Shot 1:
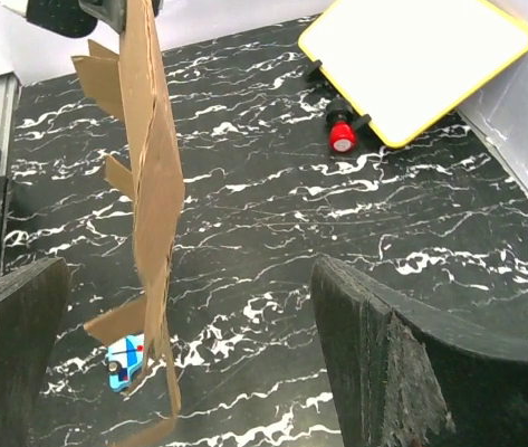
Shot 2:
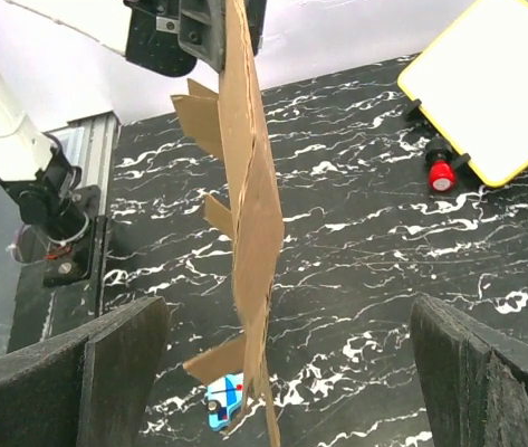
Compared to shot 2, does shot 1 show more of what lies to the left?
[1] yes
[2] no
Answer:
2
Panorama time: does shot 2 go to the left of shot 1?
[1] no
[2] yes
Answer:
2
